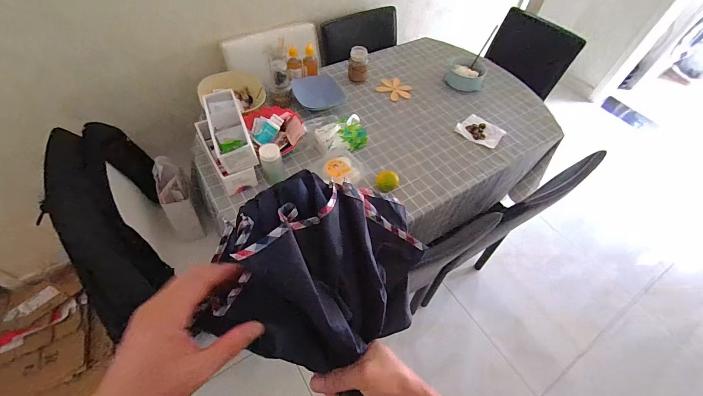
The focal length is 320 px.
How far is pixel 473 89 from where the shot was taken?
54.01 inches

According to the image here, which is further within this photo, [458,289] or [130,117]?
[458,289]

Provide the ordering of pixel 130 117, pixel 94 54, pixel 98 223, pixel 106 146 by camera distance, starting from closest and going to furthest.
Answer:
pixel 98 223, pixel 106 146, pixel 94 54, pixel 130 117

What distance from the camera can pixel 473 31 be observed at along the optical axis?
5.644 ft

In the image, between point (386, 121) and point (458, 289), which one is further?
point (458, 289)

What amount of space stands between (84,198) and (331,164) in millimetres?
657

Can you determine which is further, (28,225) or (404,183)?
(28,225)

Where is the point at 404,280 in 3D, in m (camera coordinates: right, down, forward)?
(0.065, 0.101, 0.389)

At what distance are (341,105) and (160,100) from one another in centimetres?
73.9

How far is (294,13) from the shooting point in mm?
1345

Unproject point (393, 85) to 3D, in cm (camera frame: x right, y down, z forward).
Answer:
(18.2, -48.8, 136.5)

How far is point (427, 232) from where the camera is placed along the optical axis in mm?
1059

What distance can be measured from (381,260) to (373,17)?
1.346 meters

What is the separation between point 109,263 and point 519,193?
60.91 inches

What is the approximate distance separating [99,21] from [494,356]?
2038mm

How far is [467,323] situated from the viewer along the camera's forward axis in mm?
1627

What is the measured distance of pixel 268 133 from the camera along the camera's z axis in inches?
39.40

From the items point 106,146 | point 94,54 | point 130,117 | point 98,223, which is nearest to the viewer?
point 98,223

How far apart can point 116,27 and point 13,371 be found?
1.473 metres

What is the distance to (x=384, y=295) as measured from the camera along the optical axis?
1.128 ft

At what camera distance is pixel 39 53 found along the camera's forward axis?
1.022 meters

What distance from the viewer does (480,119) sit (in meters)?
1.247

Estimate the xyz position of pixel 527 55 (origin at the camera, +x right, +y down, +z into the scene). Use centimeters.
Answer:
(90.6, -73.4, 162.1)
